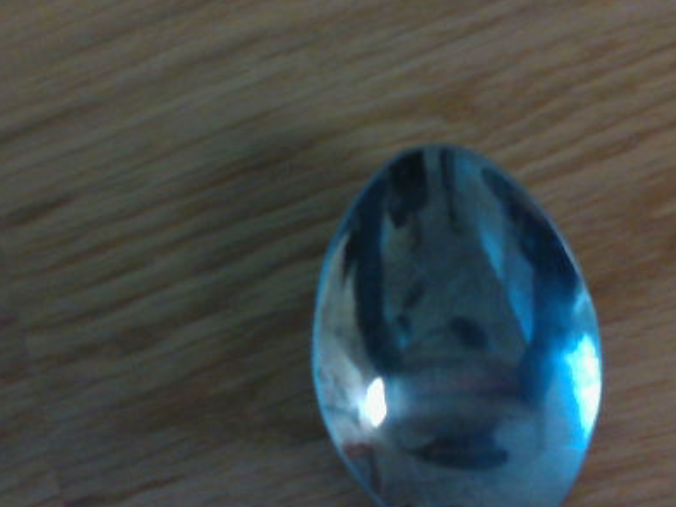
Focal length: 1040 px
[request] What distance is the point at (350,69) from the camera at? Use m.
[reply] About 0.175 meters.
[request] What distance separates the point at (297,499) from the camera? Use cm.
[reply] About 16.4 centimeters.
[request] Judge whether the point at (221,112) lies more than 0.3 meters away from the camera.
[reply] Nope.
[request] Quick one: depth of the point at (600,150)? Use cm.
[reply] About 17.4 centimeters.
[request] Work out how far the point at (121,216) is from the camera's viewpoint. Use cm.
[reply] About 17.1 centimeters.
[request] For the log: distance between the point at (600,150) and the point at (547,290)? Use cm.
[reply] About 3.6 centimeters.
